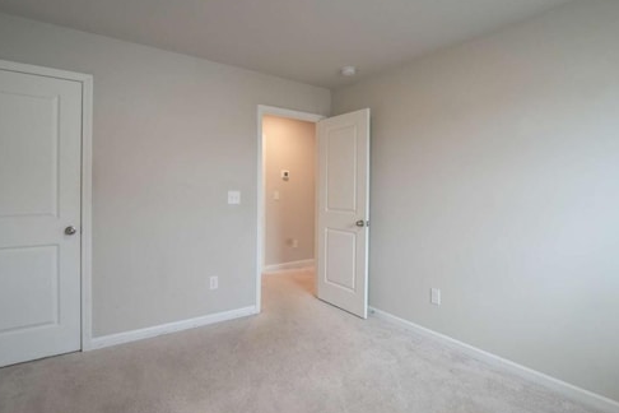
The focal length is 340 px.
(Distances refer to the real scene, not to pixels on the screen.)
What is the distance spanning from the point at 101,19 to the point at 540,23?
9.69ft

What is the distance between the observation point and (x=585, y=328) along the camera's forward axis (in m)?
2.01

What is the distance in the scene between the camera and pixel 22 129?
2393mm

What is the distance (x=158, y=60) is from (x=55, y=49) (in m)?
0.68

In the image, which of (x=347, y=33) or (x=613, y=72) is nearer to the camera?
(x=613, y=72)

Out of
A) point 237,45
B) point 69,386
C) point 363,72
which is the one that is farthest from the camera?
point 363,72

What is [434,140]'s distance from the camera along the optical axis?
2.82 metres

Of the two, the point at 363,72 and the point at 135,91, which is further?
the point at 363,72

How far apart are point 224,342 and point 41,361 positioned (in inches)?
49.0

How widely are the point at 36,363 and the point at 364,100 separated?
3.47 metres

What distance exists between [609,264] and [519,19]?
5.36 ft

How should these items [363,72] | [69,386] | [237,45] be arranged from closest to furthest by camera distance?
[69,386] < [237,45] < [363,72]

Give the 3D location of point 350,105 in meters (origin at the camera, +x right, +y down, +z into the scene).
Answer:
(0.46, -1.12, 3.68)

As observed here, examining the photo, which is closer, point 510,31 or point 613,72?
point 613,72

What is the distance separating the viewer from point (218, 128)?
3159 mm

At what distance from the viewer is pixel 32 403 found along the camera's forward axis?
6.68 ft

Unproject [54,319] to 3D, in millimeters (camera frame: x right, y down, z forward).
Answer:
(-1848, 811, 2574)

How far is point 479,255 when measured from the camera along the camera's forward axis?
254 cm

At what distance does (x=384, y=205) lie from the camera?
3326 mm

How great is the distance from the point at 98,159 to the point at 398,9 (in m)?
2.41

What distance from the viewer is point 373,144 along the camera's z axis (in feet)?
11.2

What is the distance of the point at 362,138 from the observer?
3.30 meters

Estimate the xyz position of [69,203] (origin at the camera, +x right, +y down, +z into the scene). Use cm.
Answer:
(-176, -3, 257)
